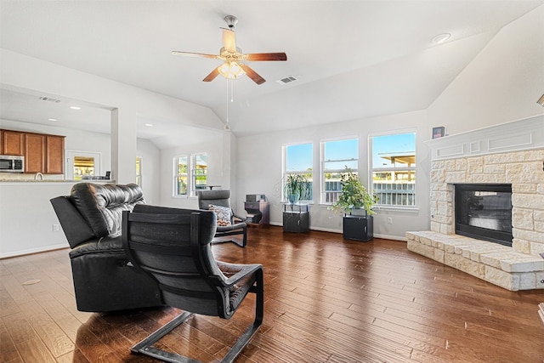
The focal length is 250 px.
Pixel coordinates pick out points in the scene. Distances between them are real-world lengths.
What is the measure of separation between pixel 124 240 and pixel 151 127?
6494 millimetres

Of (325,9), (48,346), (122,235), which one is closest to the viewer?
(122,235)

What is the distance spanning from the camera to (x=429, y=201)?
4.63m

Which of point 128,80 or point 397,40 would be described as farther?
point 128,80

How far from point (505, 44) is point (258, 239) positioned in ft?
15.4

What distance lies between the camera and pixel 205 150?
799 cm

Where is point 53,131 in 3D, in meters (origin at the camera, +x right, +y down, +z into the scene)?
(-5.73, -1.31, 6.68)

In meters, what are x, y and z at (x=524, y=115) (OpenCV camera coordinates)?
(3.06, -0.80, 3.09)

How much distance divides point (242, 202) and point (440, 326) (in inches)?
226

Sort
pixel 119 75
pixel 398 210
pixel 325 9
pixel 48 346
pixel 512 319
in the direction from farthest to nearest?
pixel 398 210, pixel 119 75, pixel 325 9, pixel 512 319, pixel 48 346

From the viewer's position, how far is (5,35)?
3027mm

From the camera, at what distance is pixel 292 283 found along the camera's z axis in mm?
2881

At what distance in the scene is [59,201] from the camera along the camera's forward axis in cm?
210

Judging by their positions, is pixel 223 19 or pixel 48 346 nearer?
pixel 48 346

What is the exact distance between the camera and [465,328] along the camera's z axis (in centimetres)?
197

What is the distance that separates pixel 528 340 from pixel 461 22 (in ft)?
10.2

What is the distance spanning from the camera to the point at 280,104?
5574mm

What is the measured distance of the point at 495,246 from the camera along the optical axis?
3.29m

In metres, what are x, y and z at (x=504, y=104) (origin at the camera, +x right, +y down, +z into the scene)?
(3.03, -1.00, 3.32)

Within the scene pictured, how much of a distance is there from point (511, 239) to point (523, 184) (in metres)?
0.74

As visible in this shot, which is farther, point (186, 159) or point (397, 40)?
point (186, 159)

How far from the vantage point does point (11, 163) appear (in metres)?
5.91

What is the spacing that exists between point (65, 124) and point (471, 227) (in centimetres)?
904
